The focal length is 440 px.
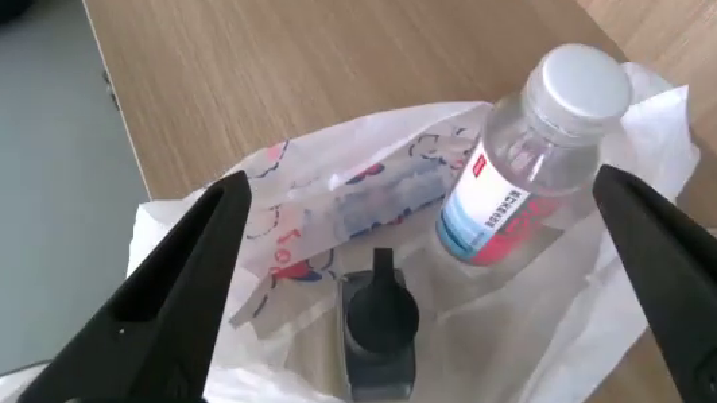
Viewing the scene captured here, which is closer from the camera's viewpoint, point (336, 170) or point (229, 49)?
point (336, 170)

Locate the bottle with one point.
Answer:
(535, 154)

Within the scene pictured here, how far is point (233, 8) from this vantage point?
0.436m

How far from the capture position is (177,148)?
1.220 ft

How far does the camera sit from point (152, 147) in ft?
1.217

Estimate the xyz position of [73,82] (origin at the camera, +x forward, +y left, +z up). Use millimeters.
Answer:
(1089, 696, 290)

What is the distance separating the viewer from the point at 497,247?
26.3 cm

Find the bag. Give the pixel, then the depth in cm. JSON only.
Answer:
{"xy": [266, 375], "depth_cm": 23.2}

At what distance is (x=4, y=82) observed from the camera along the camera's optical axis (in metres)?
1.092

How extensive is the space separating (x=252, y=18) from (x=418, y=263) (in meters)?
0.291

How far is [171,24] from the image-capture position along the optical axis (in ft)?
1.385

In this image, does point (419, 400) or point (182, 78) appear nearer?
point (419, 400)

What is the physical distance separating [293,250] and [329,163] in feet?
0.217

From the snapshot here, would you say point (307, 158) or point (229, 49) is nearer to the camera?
point (307, 158)

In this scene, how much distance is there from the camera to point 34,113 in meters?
1.054

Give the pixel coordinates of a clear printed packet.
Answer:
[360, 208]

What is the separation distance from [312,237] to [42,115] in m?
1.048

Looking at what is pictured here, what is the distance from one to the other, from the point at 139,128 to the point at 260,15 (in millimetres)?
162

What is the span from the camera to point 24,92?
1080mm

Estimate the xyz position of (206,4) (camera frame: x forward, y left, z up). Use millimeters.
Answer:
(435, 150, 195)
